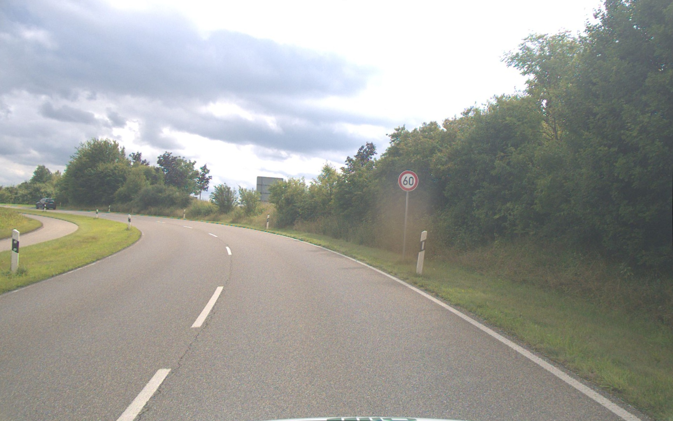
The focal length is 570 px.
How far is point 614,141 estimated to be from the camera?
1053 cm

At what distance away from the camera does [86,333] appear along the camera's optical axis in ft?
23.2

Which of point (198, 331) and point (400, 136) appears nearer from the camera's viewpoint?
point (198, 331)

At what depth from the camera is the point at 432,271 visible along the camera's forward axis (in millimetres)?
14398

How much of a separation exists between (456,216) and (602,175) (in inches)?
380

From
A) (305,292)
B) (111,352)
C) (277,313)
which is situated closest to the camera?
(111,352)

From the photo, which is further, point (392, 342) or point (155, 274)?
point (155, 274)

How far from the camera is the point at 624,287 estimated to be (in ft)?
33.6

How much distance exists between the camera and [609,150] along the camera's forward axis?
10.6m

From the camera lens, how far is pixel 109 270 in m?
14.2

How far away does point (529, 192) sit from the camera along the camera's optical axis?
15091 millimetres

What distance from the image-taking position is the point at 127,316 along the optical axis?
326 inches

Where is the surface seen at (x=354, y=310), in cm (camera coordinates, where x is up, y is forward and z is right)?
(-150, 864, 19)

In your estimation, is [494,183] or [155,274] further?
[494,183]

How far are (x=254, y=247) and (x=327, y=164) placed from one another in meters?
16.8

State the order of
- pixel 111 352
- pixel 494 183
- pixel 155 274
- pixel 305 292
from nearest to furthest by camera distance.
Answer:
pixel 111 352 → pixel 305 292 → pixel 155 274 → pixel 494 183

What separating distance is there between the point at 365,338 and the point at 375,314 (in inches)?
58.7

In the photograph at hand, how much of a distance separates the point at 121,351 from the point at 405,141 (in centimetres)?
1730

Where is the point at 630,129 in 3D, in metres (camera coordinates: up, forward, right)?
(1.24, 9.52, 4.85)

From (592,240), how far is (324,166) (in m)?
26.7

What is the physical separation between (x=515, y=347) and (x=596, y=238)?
689 cm

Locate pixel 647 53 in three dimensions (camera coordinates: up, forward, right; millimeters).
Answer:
(2649, 10227, 5531)

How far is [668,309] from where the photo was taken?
29.3ft
